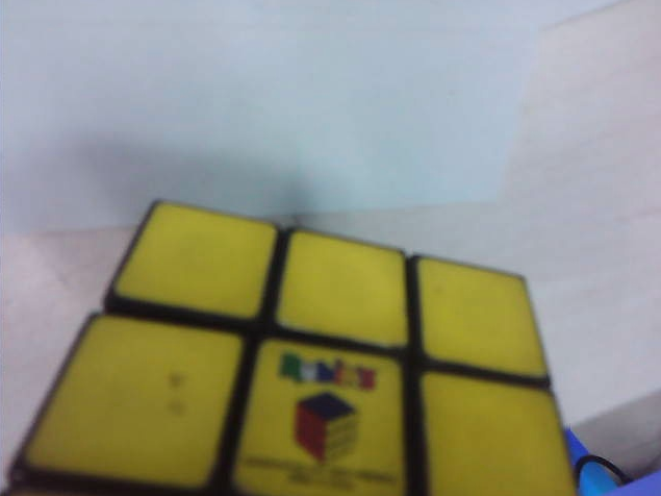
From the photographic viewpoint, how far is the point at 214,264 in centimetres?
6.3

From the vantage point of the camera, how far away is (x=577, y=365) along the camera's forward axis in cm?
16.0

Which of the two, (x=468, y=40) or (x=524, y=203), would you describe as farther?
(x=524, y=203)

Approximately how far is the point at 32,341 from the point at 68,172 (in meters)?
0.043

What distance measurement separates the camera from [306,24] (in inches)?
3.30

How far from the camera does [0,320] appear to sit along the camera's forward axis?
102 mm

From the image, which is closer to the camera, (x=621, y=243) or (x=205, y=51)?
(x=205, y=51)

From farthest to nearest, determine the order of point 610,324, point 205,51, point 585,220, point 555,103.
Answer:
point 610,324 > point 585,220 > point 555,103 > point 205,51

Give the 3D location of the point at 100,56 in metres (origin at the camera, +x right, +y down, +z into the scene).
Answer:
(-0.038, -0.032, 0.080)

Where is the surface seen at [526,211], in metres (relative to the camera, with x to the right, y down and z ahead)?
(0.049, -0.009, 0.118)

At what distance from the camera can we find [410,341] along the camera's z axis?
61 mm

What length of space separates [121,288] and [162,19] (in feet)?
0.155

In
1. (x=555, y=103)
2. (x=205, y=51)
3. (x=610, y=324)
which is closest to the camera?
(x=205, y=51)

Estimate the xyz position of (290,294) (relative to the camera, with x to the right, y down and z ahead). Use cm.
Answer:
(-0.5, 0.6, 6.1)

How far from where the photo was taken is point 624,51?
0.329 feet

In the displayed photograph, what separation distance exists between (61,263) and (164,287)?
0.171ft

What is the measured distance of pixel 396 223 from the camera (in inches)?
4.37

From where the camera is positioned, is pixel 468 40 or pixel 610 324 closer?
pixel 468 40

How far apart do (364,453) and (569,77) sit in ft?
0.298

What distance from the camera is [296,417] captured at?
0.050m

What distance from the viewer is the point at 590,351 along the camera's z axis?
15.7 centimetres

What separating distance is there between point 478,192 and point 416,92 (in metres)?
0.030
